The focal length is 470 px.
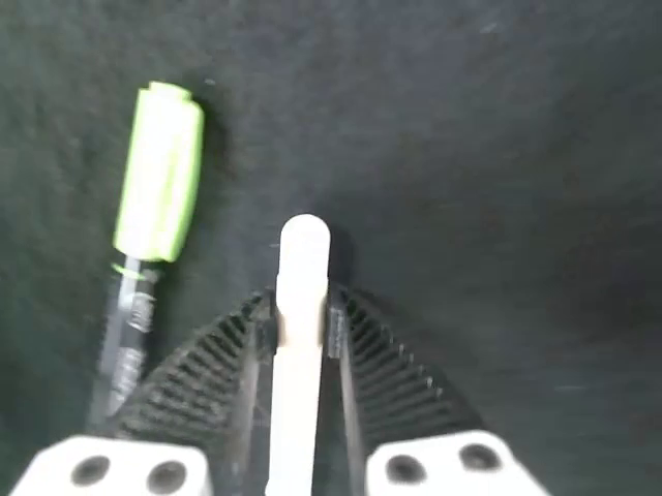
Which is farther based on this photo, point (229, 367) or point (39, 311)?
point (39, 311)

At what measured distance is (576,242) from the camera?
11.8cm

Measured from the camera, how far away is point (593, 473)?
13.8 centimetres

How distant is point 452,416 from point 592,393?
0.07m

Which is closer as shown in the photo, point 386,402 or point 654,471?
point 386,402

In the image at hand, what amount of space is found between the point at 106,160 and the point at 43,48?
1.19 inches

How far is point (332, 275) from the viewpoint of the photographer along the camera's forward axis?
125 mm

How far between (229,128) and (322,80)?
26 millimetres

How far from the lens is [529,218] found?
0.386ft

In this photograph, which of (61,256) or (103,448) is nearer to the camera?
(103,448)

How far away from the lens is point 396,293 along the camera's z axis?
0.13 m

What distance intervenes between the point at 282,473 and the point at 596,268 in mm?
103

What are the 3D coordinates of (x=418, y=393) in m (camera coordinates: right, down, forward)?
(0.019, 0.030, 0.093)

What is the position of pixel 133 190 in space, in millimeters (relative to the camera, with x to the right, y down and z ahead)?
(-47, -13, 115)

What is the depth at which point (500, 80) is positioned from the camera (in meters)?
0.11

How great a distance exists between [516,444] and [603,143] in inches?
3.44

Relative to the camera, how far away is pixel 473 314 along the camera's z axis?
127 mm

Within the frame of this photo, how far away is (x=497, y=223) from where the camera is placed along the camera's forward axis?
0.12 meters

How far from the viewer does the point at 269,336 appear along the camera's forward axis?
0.12 meters

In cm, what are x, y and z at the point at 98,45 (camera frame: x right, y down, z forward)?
(-5.5, -4.8, 11.5)
